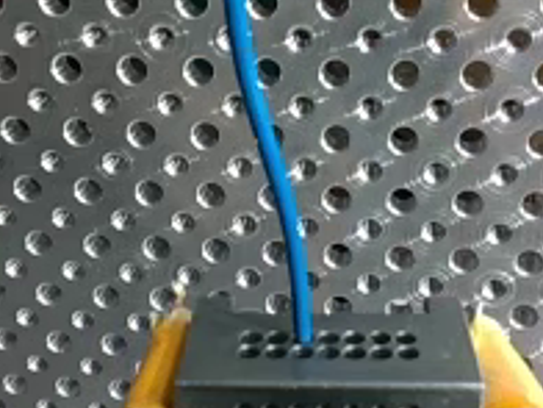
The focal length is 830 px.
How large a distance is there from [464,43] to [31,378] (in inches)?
7.72

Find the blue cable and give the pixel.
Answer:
(261,95)

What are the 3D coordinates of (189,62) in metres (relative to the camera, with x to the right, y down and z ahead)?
(-0.024, -0.041, 0.247)

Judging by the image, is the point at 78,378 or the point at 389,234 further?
the point at 78,378

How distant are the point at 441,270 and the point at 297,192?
0.05 metres

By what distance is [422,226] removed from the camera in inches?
10.12

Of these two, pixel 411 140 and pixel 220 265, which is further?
pixel 220 265

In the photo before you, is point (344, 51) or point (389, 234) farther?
point (389, 234)

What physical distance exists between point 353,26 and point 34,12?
0.09 m

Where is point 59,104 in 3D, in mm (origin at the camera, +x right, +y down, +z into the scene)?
(-64, -30, 259)

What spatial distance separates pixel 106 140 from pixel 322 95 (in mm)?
69

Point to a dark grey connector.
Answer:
[328,351]

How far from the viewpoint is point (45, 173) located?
270 millimetres

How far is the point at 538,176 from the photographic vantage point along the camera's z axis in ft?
0.80

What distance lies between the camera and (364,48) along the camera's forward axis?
23.6cm

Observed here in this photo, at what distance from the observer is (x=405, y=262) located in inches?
10.49

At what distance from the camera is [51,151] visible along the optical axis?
10.50 inches

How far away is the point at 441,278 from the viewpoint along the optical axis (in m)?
0.26

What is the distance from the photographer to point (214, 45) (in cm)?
24.3
